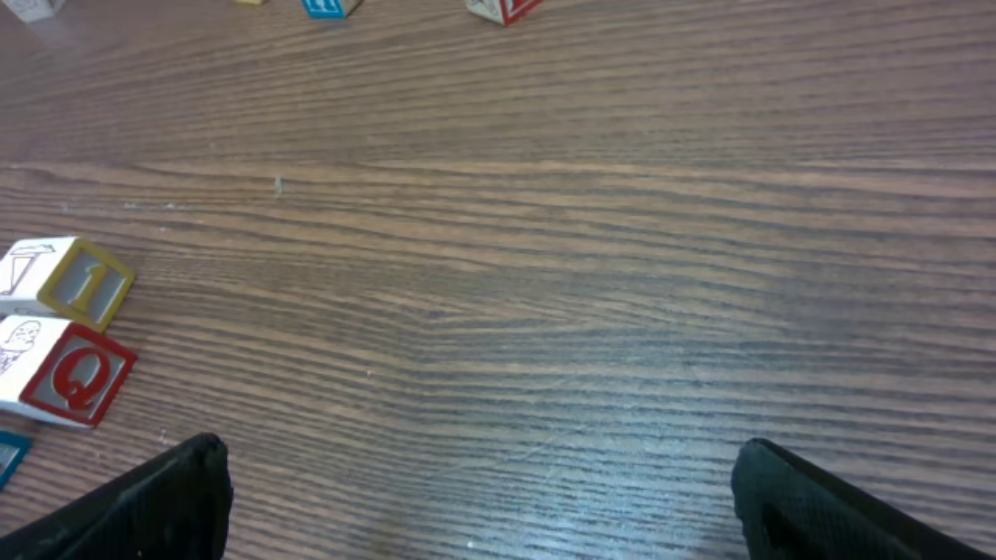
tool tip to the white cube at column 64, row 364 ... 6.4 inches
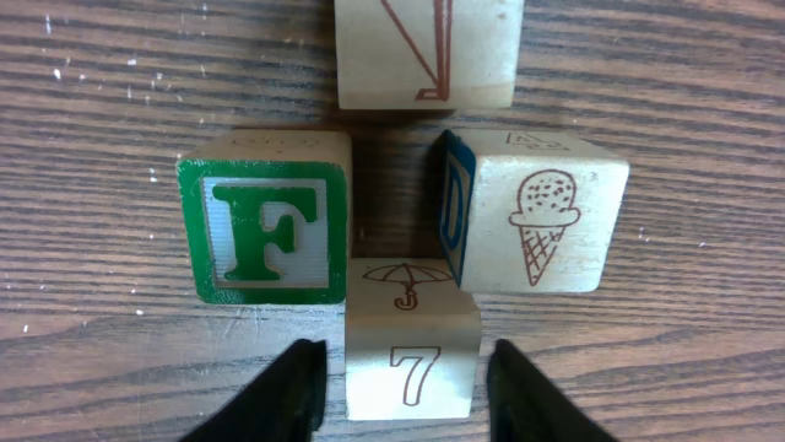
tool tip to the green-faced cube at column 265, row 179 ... 2.1 inches
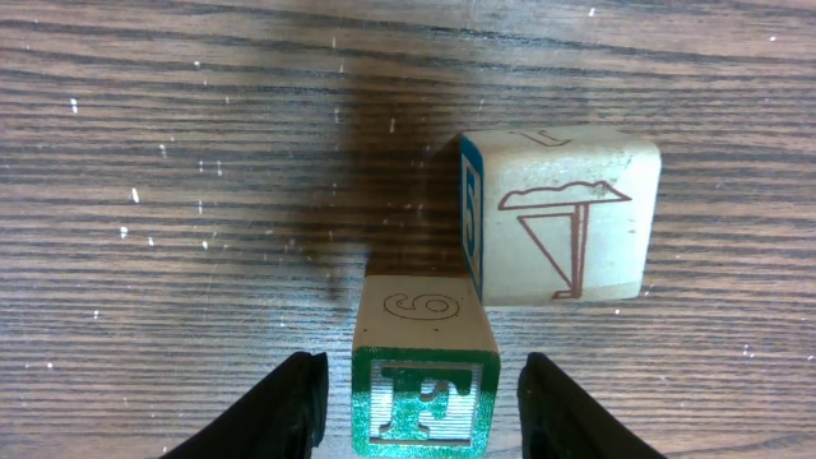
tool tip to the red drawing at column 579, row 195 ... 2.2 inches
